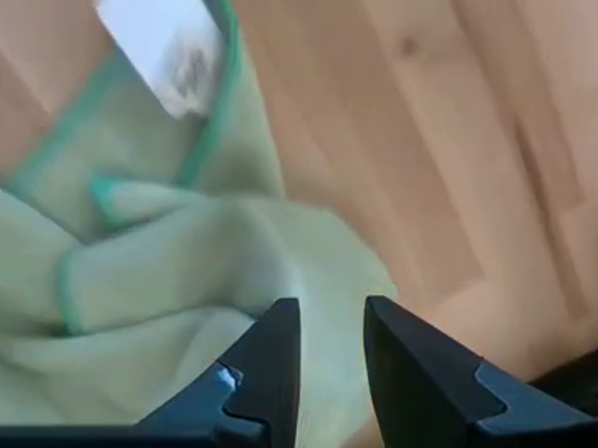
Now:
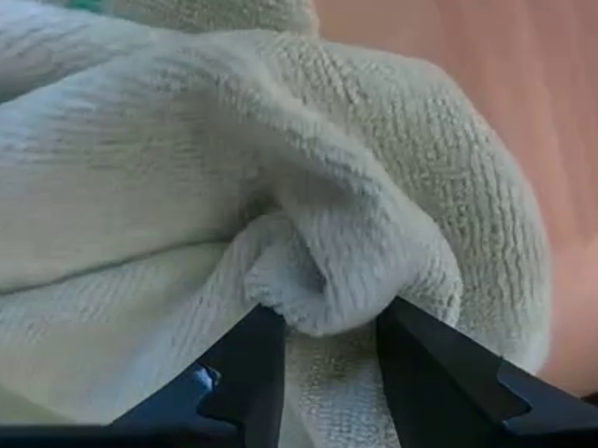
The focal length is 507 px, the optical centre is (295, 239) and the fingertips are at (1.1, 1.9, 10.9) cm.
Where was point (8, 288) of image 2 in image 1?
[121, 323]
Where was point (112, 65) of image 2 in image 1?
[186, 211]
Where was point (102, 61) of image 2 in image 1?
[182, 209]
